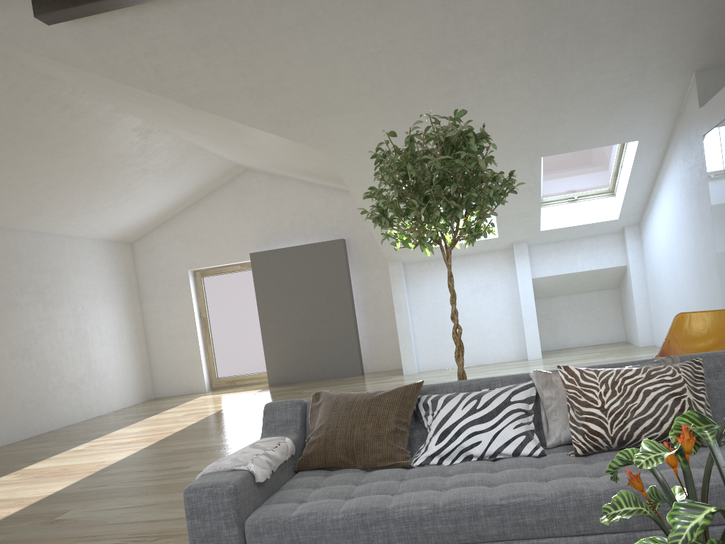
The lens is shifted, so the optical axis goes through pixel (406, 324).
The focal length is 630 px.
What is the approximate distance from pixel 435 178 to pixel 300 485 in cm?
166

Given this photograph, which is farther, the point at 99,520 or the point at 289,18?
the point at 289,18

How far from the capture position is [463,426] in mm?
2558

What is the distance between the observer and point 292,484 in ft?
8.38

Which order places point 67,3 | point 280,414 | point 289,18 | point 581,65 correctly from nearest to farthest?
point 280,414 < point 67,3 < point 289,18 < point 581,65

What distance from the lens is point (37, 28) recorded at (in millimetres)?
4894

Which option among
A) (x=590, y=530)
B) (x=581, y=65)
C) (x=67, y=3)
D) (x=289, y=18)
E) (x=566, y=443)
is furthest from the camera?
(x=581, y=65)

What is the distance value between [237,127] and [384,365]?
5086mm

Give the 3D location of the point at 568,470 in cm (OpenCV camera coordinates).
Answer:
(58, 52, 222)

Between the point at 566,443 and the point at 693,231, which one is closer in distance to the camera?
the point at 566,443

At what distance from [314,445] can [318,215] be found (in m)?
8.22

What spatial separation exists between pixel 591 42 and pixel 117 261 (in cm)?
840

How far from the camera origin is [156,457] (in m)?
5.69

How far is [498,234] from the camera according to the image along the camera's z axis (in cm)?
880

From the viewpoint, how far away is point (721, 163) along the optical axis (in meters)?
5.55

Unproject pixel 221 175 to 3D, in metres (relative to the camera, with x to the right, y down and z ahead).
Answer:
(-3.03, -2.45, 10.35)

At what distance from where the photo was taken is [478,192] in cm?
312

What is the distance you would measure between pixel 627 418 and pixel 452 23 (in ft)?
13.1

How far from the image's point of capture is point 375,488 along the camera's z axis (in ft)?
7.65

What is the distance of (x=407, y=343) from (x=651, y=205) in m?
3.85

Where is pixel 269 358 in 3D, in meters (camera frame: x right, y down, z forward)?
(-2.28, 0.56, 10.47)

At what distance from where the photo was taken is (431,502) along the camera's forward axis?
2.10 metres
